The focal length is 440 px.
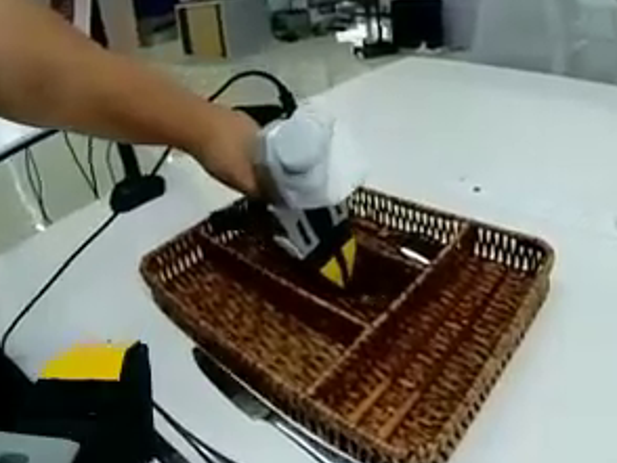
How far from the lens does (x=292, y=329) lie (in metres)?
0.417

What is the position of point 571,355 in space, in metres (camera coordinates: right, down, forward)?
(0.227, 0.120, 0.337)

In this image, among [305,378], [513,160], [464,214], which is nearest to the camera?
[305,378]

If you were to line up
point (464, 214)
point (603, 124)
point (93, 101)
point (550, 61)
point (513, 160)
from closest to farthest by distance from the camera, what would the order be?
point (93, 101) → point (464, 214) → point (513, 160) → point (603, 124) → point (550, 61)

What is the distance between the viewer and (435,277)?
0.400 meters

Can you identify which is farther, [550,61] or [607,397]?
[550,61]

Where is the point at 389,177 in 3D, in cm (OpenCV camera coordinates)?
(11.7, -7.9, 63.5)

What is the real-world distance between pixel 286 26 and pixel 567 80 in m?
4.776

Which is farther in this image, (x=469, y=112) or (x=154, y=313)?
(x=469, y=112)

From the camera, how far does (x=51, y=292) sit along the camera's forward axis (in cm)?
51.4

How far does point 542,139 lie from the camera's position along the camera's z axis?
0.667m

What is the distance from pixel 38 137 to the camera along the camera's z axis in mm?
624

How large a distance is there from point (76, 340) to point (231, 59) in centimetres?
473.6

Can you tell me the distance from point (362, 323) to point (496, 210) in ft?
0.930

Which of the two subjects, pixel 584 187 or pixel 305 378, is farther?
pixel 584 187

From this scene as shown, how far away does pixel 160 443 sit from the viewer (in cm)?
32.5

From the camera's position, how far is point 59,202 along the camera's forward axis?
2.528m

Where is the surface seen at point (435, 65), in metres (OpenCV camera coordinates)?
(0.335, -0.444, 1.096)

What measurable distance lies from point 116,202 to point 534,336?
608 millimetres

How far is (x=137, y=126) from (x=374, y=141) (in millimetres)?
495

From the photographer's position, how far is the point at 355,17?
4.953m

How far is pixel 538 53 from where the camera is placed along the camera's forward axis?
38.68 inches

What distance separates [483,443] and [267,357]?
19.9 cm
